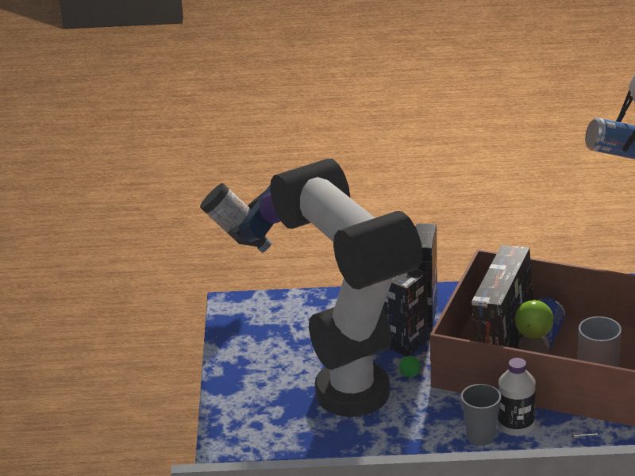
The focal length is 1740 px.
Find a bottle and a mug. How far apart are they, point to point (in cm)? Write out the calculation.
Bottle: pixel (229, 213), depth ≈ 344.4 cm
Mug: pixel (599, 341), depth ≈ 315.1 cm
Difference across the image ≈ 72.4 cm
Depth difference = 344.4 - 315.1 = 29.3 cm
Total distance = √(difference across the image² + depth difference²) = √(72.4² + 29.3²) = 78.1 cm
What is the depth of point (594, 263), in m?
4.92
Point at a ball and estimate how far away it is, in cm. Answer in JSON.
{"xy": [409, 366], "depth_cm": 323.8}
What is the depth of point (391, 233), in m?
2.90
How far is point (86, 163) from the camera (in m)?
5.54
